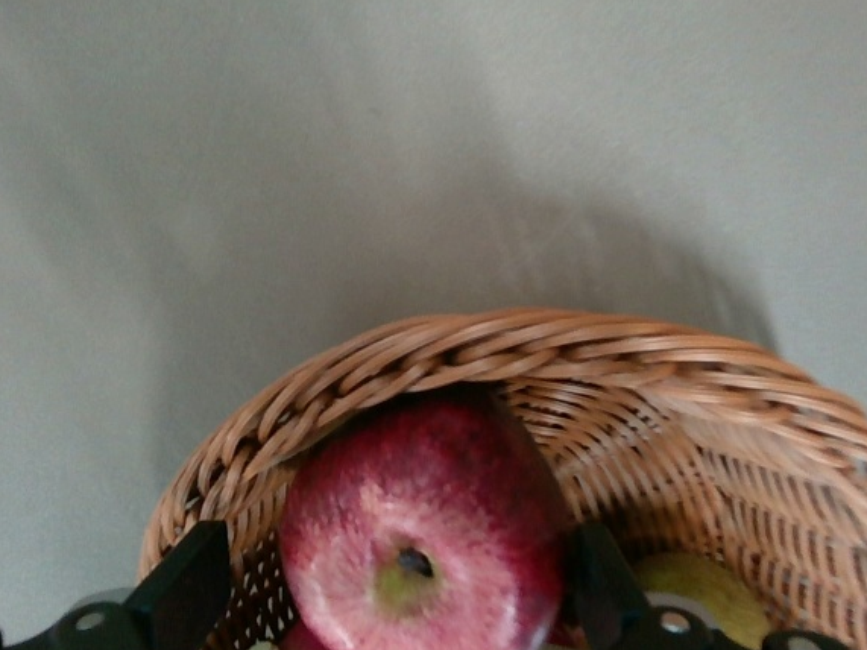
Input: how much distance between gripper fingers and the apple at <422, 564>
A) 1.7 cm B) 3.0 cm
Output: B) 3.0 cm
